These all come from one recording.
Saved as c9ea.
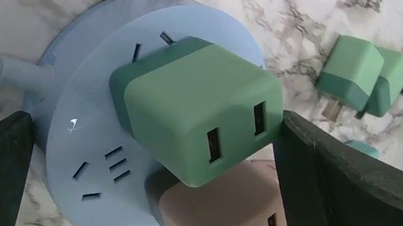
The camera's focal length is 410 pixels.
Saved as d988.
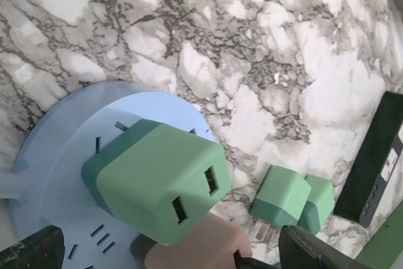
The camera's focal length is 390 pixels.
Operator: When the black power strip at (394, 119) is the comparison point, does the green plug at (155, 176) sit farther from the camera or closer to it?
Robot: Closer
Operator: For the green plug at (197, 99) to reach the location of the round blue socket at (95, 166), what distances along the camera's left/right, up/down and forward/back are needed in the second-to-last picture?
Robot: Left by 1.4 inches / down by 1.1 inches / forward by 1.3 inches
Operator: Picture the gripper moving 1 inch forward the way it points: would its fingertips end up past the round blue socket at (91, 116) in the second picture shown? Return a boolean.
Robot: False
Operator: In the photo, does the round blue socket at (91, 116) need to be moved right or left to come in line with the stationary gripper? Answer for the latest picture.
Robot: Right
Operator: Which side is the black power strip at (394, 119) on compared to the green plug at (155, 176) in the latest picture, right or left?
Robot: Right
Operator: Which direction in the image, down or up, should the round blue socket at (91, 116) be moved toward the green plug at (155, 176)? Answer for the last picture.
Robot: Down
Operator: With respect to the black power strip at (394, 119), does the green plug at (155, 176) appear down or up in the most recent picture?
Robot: Down
